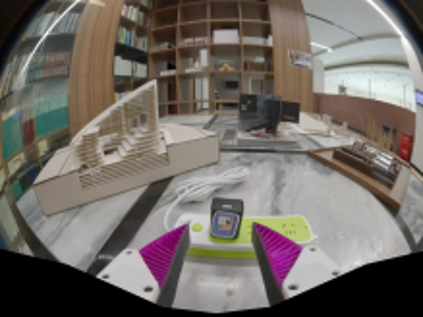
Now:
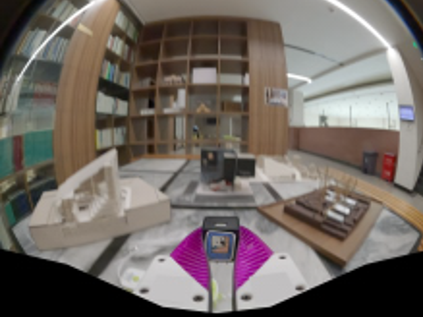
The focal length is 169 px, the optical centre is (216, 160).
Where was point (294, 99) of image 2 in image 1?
[314, 66]
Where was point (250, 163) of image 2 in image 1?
[294, 107]
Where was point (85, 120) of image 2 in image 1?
[103, 83]
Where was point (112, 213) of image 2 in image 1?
[151, 150]
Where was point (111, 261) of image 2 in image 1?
[149, 212]
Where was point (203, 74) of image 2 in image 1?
[225, 35]
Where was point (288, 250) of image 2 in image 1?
[351, 190]
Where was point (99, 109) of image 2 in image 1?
[117, 72]
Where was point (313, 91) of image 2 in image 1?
[333, 61]
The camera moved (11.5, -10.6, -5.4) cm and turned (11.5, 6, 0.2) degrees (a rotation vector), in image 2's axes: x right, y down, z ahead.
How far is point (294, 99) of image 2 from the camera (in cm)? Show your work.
Same point in image 1: (314, 66)
Lens distortion: too large to triangulate
Estimated depth ≈ 660.7 cm
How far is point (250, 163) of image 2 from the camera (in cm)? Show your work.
Same point in image 1: (294, 107)
Lens distortion: too large to triangulate
Estimated depth ≈ 79.2 cm
